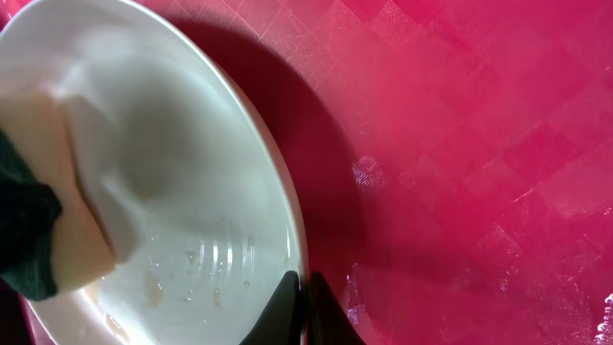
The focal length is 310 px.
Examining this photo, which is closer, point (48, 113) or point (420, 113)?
point (420, 113)

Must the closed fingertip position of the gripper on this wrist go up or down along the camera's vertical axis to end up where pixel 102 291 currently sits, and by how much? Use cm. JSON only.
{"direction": "down", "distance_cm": 2.9}

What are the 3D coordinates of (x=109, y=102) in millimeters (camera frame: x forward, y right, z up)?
(132, -83, 30)

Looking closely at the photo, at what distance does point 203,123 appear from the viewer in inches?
4.43

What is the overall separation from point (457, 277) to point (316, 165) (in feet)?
0.180

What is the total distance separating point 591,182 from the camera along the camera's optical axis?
7.5 cm

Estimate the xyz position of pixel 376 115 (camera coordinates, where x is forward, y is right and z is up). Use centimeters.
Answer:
(9.3, 2.2, 1.7)

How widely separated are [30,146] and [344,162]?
142 millimetres

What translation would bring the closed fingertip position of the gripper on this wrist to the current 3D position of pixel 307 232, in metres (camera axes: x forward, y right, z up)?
(0.016, 0.002, 0.013)

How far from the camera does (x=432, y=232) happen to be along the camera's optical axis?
0.093m

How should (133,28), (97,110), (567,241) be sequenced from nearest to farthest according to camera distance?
(567,241) < (133,28) < (97,110)

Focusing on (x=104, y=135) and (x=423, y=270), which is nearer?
(x=423, y=270)

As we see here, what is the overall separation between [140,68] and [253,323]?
10.9 centimetres

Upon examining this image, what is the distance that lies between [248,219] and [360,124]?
0.052 metres

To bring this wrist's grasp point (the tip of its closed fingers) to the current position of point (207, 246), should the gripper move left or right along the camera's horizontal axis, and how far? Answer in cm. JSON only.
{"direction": "left", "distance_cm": 3.8}

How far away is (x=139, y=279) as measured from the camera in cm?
14.8

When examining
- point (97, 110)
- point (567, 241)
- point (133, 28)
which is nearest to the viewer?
point (567, 241)

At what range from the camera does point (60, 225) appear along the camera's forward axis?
0.139 meters

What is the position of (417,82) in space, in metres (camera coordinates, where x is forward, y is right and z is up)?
(0.087, 0.032, 0.025)

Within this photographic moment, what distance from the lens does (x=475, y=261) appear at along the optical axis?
9.0cm

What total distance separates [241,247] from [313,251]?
2.8 centimetres

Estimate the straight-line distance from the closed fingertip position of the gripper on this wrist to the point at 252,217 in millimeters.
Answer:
31

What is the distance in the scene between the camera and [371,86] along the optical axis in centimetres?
9.2

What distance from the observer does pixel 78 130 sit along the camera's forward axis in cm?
14.5

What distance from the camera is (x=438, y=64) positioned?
8.4 cm

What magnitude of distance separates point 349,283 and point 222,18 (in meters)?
0.102
